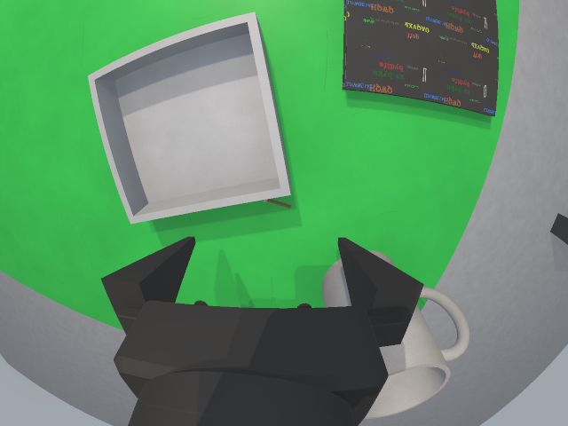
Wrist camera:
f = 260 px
the point at (374, 206) camera depth: 19.2 centimetres
closest to lens, the point at (130, 192) or the point at (122, 229): the point at (130, 192)
closer to camera (the point at (280, 232) vs the point at (422, 97)): the point at (422, 97)
depth at the tray seen at (192, 122): 16.5 centimetres
straight-line distance the point at (130, 192) to the bolt seen at (278, 202): 10.9 centimetres
distance camera to the bolt seen at (278, 202): 18.8 centimetres
the point at (140, 118) depth value: 16.3 centimetres
the point at (207, 207) observed depth: 16.4 centimetres
